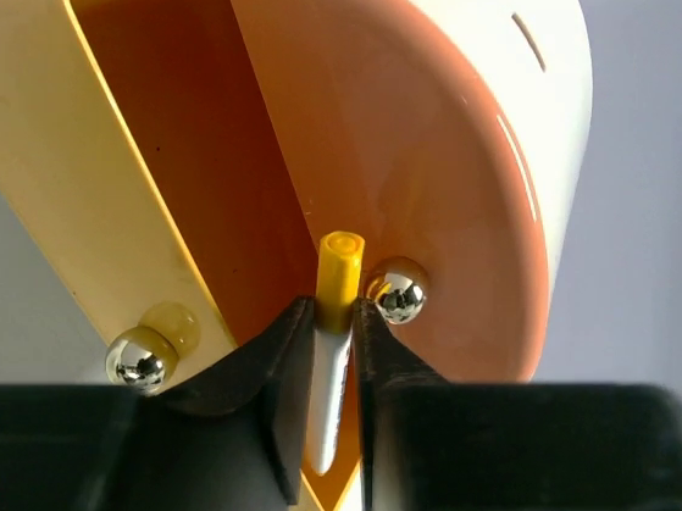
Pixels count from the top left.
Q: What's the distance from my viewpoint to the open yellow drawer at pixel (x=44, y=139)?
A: ~5.1 inches.
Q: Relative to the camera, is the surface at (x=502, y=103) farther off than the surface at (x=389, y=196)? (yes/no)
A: No.
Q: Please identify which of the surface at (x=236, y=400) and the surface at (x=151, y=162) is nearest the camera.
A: The surface at (x=236, y=400).
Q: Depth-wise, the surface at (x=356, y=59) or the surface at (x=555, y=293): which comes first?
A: The surface at (x=356, y=59).
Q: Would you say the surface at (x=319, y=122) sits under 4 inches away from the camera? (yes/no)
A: No.
